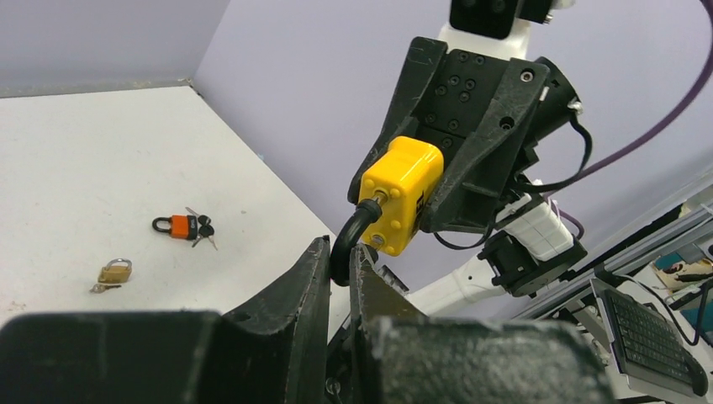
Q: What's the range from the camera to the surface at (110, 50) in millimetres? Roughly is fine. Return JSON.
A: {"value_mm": 743}
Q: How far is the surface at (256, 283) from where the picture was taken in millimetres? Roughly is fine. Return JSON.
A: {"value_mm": 692}
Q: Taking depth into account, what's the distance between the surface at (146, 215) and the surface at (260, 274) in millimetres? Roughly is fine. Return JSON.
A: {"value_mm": 230}
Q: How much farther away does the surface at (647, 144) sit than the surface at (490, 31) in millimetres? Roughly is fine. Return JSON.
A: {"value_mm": 487}
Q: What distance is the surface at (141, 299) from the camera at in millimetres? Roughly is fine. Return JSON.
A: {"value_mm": 544}
